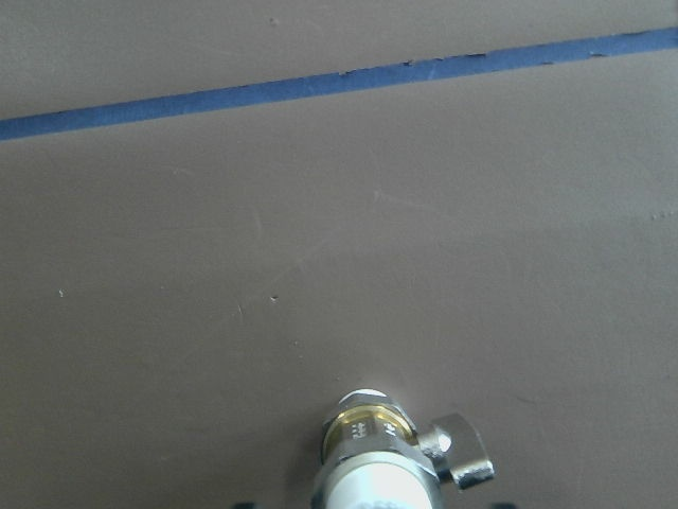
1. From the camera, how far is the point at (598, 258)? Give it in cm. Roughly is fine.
Roughly 23 centimeters from the viewpoint.
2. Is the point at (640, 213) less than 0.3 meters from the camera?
Yep
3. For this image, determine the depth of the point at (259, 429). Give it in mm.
Depth: 232 millimeters.
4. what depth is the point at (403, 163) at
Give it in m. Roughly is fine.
I'd say 0.23 meters.
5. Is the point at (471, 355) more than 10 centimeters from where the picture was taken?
Yep
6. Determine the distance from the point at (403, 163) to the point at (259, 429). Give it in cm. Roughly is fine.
It's about 14 centimeters.
